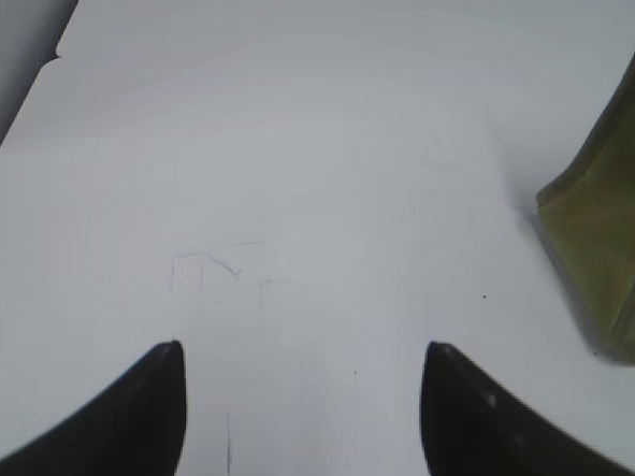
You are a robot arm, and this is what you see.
**Relative to where the hand is now, is the yellow bag at pixel x=594, y=253 left or right?**
right

**The yellow bag at pixel x=594, y=253 — how far ahead of the fingertips along the approach axis? No need to be exact.**
around 26 cm

